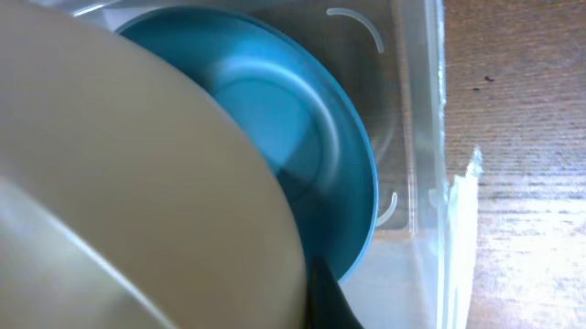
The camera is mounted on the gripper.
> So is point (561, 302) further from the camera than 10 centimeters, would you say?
yes
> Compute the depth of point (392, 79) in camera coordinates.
0.173 meters
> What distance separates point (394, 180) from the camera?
0.198 meters
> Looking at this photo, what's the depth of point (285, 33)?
0.180 meters
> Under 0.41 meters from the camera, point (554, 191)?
yes
